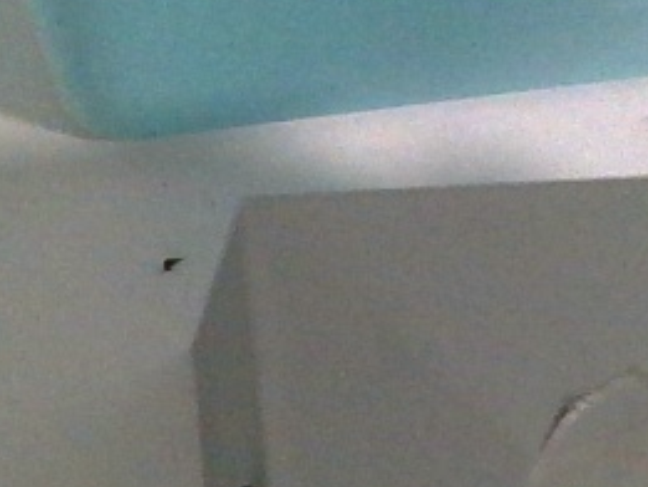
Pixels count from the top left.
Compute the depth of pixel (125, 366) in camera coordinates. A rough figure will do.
0.17 m
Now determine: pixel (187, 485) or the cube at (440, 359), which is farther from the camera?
Pixel (187, 485)
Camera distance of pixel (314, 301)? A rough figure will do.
0.09 m
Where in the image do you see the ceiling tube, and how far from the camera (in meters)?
I don't see any ceiling tube in this image.
